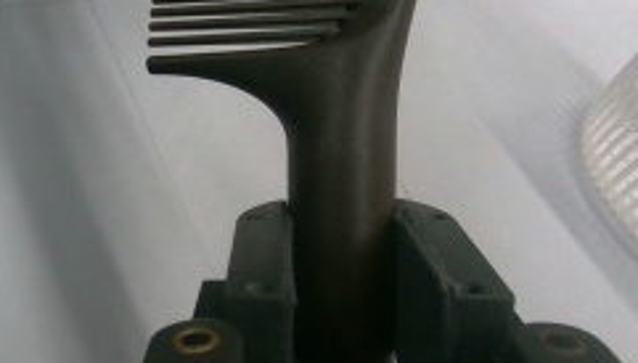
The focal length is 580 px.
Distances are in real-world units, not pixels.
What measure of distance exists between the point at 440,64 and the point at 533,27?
8.1 cm

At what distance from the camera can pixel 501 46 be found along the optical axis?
0.33 m

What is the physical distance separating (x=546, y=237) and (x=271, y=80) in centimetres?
20.4

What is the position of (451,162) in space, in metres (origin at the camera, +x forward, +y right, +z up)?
(0.266, 0.060, 0.008)

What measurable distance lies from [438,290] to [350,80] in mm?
33

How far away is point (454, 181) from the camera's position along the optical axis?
0.853ft

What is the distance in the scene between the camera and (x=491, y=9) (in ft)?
1.13

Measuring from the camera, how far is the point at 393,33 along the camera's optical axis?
0.292 feet

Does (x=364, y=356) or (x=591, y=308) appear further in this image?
(x=591, y=308)

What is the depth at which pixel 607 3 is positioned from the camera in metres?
0.38

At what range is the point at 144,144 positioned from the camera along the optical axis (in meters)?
0.22

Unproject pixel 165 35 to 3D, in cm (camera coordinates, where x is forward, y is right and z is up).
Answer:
(8.9, -2.4, 2.2)

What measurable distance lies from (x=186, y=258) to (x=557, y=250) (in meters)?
0.16

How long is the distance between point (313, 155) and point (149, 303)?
123 millimetres

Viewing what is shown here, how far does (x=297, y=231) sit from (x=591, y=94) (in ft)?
0.94

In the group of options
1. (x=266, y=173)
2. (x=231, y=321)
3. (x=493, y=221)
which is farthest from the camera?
(x=493, y=221)

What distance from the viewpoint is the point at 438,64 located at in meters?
0.30

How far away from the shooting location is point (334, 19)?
8.8cm

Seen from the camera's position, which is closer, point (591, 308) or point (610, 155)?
point (591, 308)

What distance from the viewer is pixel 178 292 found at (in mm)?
193

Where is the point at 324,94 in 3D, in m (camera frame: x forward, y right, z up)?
(0.087, 0.001, 0.013)

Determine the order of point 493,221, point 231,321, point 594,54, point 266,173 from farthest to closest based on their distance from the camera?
point 594,54 > point 493,221 > point 266,173 > point 231,321

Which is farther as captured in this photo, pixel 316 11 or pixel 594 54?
pixel 594 54
